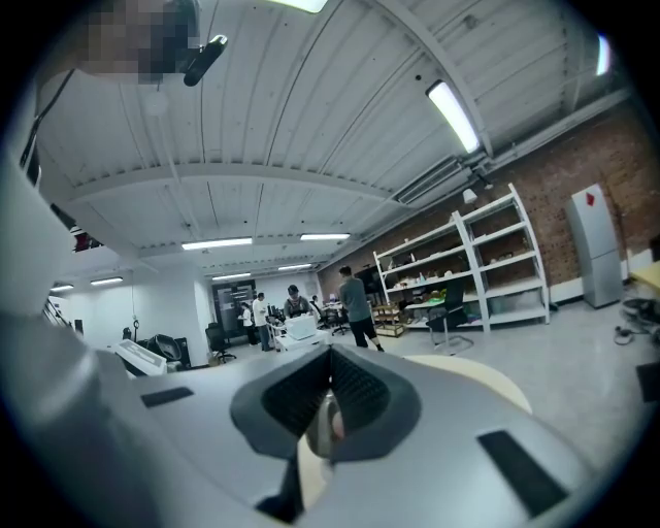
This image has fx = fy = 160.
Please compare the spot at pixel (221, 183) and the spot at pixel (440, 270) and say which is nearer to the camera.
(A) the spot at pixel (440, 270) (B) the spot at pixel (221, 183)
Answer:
(B) the spot at pixel (221, 183)
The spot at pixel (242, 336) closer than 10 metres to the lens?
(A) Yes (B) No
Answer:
(A) Yes
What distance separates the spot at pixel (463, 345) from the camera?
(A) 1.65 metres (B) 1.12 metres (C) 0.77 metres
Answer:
(A) 1.65 metres
